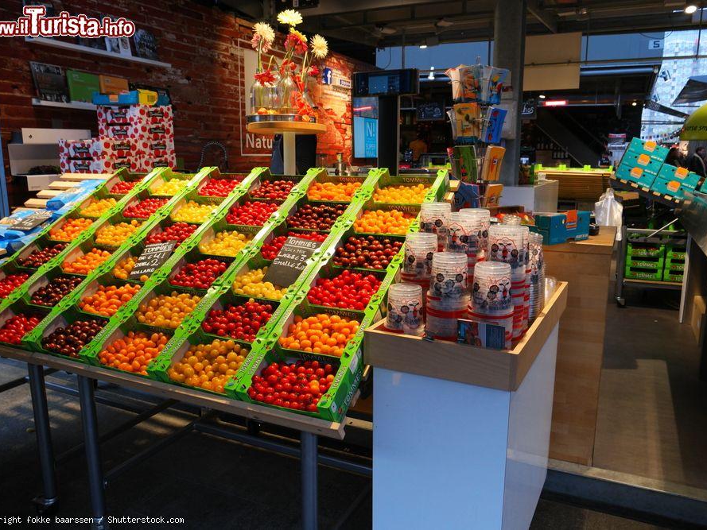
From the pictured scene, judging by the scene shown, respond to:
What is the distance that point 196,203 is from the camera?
3.31 metres

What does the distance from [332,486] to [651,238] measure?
4.57 meters

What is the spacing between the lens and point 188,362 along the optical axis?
2.24 m

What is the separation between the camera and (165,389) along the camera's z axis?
217 cm

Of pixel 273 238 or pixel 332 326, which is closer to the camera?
pixel 332 326

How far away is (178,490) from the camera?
290 cm

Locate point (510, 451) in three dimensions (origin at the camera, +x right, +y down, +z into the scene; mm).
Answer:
(506, 600, 1715)

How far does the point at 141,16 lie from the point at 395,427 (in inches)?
245

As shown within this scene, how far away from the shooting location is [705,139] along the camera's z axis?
4.14m

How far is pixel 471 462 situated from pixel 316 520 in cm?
69

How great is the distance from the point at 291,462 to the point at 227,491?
0.44 meters

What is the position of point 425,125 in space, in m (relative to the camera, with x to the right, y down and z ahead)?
(2.46, -4.74, 18.19)

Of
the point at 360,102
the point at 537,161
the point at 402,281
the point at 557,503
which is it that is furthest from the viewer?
the point at 537,161

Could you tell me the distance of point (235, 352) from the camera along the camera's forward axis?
2244mm

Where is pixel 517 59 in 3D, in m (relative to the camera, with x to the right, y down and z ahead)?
(1.98, -2.48, 6.46)

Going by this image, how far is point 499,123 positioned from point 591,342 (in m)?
1.38

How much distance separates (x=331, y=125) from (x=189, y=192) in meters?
7.26

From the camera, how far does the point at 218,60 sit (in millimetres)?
7452

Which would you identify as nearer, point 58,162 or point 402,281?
point 402,281

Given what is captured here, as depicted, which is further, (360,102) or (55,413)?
(360,102)

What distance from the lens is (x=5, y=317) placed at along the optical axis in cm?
276

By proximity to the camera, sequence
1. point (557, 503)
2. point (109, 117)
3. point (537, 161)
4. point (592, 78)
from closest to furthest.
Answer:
point (557, 503)
point (109, 117)
point (592, 78)
point (537, 161)

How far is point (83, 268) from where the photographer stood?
2.95m
